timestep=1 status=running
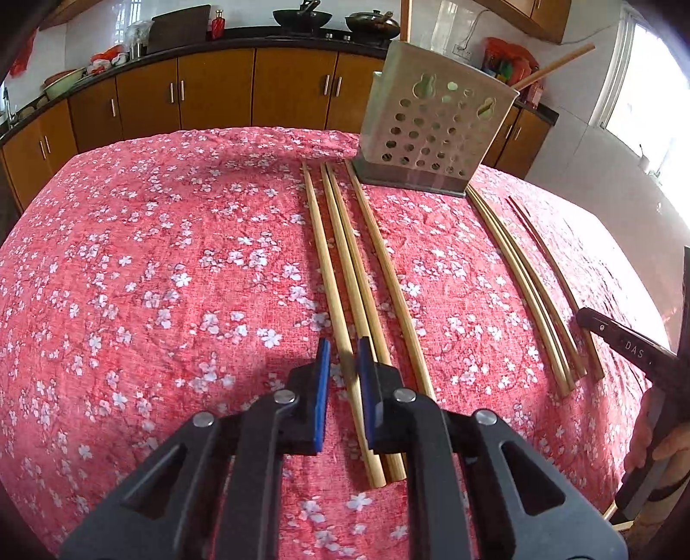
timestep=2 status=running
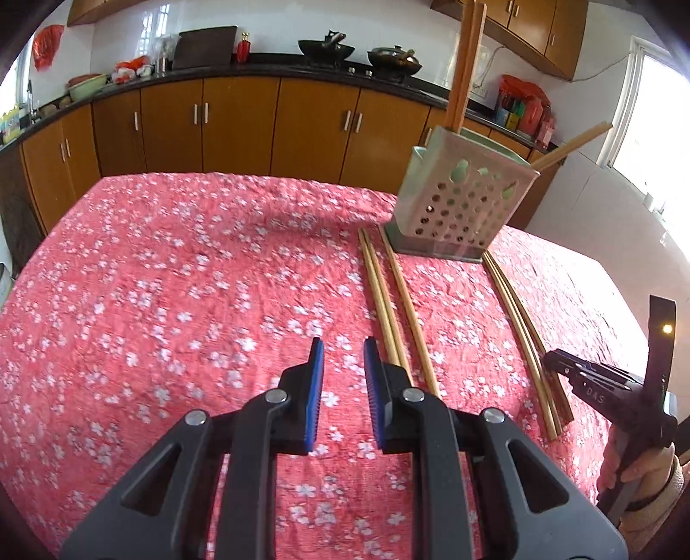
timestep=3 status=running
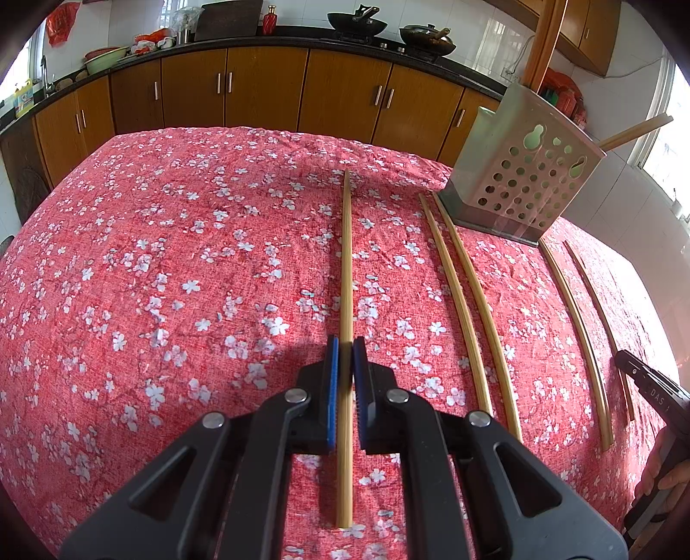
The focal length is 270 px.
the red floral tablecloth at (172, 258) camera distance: 14.2 centimetres
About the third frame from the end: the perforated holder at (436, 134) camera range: 20.7 centimetres
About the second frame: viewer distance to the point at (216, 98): 92.7 centimetres
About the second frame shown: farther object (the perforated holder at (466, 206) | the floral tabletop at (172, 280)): the perforated holder
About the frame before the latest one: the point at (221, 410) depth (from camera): 13.7 centimetres
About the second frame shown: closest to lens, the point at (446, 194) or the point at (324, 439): the point at (324, 439)
